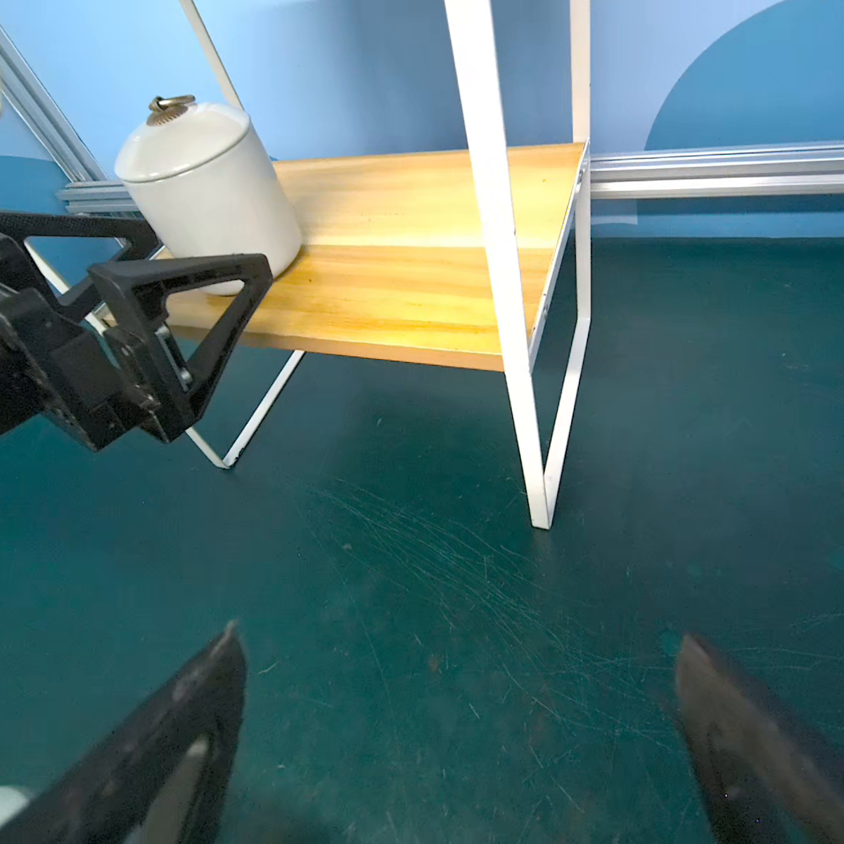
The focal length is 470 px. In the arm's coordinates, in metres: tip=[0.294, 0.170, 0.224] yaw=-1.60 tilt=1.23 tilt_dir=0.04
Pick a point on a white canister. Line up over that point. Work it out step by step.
White canister: pixel (192, 165)
Going straight down, the gripper lands at: (529, 802)
Error right in the picture: about -0.135 m
Error up in the picture: about 0.222 m
Picture right, in the arm's axes = (cos(yaw), sin(yaw)) = (cos(-1.60), sin(-1.60)) = (-0.029, -1.000)
Picture up, in the arm's axes = (-sin(yaw), cos(yaw)) = (1.000, -0.029)
Move = error right * picture right + error up * picture up = -0.135 * (-0.029, -1.000) + 0.222 * (1.000, -0.029) = (0.226, 0.129) m
Goal = tip + move = (0.294, 0.170) + (0.226, 0.129) = (0.520, 0.299) m
Length of the move = sqrt(0.226^2 + 0.129^2) = 0.260 m
Lined up to begin with (within 0.02 m)? 0.260 >= 0.02, so no
